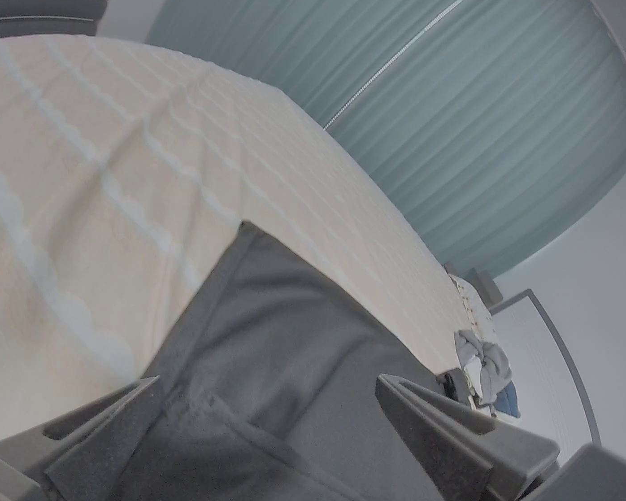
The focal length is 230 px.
Could you estimate how far pixel 443,176 is from the camera?
Answer: 140.9 cm
how far away is pixel 337,98 from the camera in this shot
Answer: 129.6 cm
When you look at this picture and think about how far things are from the camera, which would you say is nearer, pixel 381,217 or pixel 80,145?
Answer: Pixel 80,145
What is the distance between the camera and pixel 219,90?
Answer: 41.2 cm
Can you estimate how far pixel 123,402 is from pixel 443,176?
Answer: 171.8 cm
how much farther is pixel 463,229 compared to pixel 123,402
Answer: 150.3 cm
